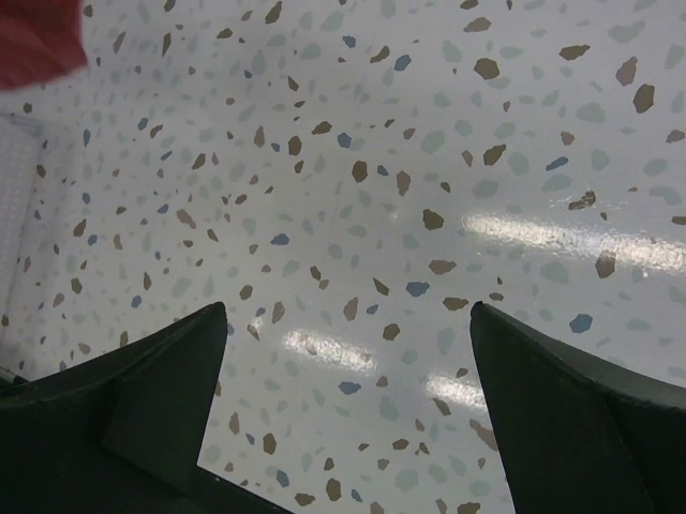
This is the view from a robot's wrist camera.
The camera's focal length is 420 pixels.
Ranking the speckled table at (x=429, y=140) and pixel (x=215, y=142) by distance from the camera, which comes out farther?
Pixel (x=215, y=142).
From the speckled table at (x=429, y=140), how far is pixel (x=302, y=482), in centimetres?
31 cm.
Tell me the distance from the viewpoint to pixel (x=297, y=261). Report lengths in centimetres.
38 cm.
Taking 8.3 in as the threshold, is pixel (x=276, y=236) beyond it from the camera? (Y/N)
Y.
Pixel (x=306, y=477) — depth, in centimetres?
37 cm.
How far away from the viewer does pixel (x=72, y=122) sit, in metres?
0.50 m.
